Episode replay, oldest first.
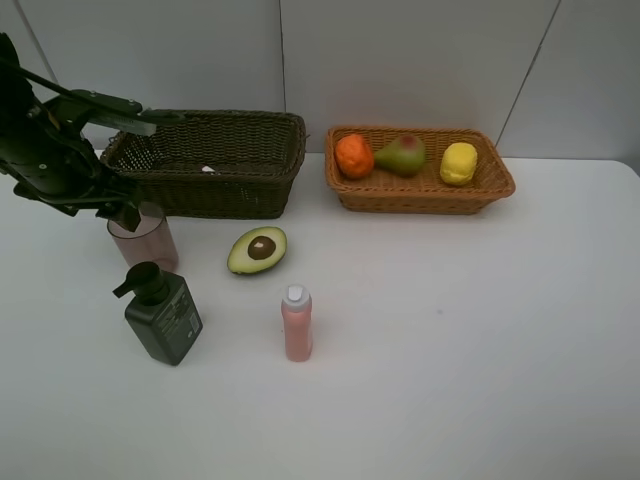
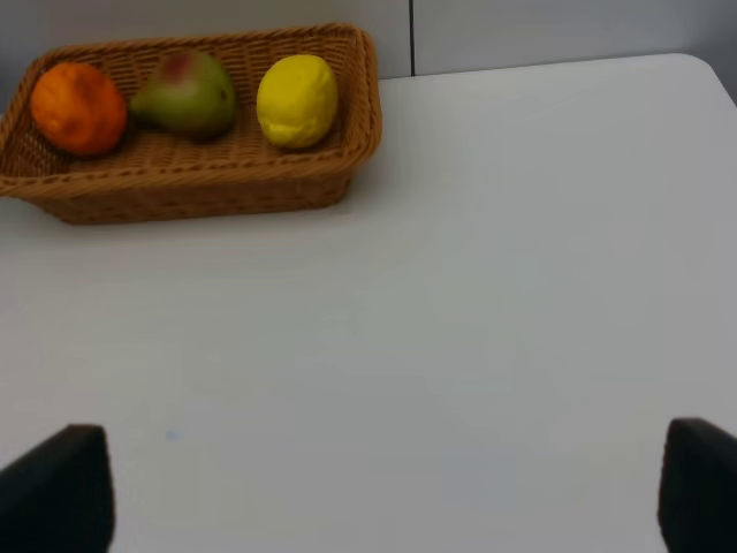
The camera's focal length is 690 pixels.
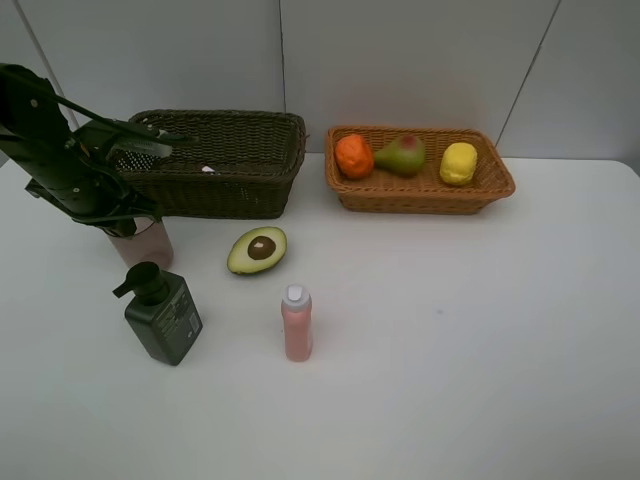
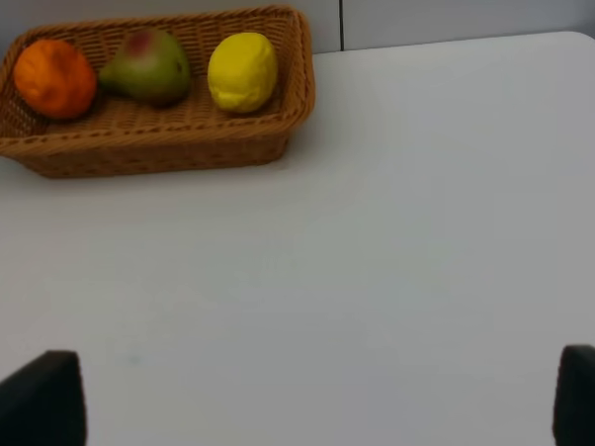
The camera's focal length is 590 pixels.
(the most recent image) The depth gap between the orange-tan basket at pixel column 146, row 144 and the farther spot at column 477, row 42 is 6.6 inches.
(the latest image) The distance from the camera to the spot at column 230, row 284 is 18.3 inches.
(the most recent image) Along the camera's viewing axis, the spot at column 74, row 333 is 17.6 inches out.
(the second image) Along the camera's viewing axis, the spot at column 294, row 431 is 16.6 inches out.
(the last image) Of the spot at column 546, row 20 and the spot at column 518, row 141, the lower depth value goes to the spot at column 518, row 141.
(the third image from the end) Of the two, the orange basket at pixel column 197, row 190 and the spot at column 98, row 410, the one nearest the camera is the spot at column 98, row 410.
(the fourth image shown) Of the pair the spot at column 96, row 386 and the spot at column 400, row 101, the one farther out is the spot at column 400, row 101.
